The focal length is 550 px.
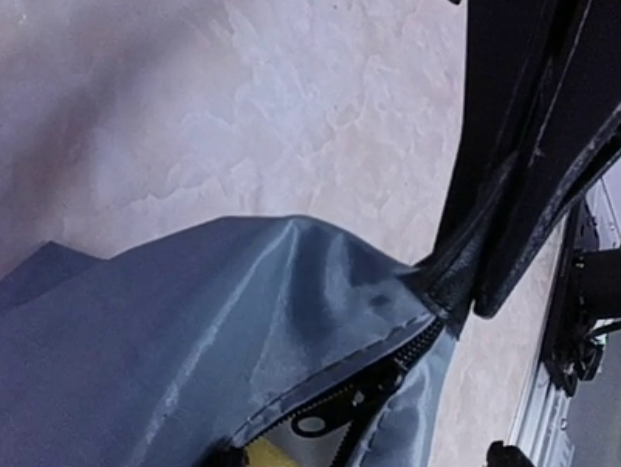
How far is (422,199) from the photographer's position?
28.9 centimetres

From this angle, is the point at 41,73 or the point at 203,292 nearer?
the point at 203,292

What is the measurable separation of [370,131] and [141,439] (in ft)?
0.69

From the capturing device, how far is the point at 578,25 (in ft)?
0.29

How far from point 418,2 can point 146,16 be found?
0.20 meters

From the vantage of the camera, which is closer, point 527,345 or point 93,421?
point 93,421

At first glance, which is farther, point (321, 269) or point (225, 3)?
point (225, 3)

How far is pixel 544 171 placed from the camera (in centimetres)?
9.5

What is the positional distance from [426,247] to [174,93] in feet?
0.53

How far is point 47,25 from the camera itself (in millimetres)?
147

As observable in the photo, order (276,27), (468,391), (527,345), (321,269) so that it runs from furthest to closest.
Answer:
(527,345)
(468,391)
(276,27)
(321,269)

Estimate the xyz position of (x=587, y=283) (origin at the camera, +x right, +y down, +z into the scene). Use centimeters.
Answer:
(23.6, 4.5, 42.5)

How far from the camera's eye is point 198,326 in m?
0.09

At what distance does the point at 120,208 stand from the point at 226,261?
81 mm

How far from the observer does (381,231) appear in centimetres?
25.8

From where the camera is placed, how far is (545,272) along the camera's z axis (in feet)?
1.36

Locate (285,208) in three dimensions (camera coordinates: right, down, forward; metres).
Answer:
(-0.010, -0.010, 0.214)

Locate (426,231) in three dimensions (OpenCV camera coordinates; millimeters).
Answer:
(62, -1, 289)

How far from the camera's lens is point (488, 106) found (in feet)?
0.32

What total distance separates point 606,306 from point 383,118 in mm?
282

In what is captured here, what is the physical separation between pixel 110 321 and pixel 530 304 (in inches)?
13.82

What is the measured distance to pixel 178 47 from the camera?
18.4 cm

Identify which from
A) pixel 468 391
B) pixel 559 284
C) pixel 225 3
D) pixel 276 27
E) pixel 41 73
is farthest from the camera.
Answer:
pixel 559 284
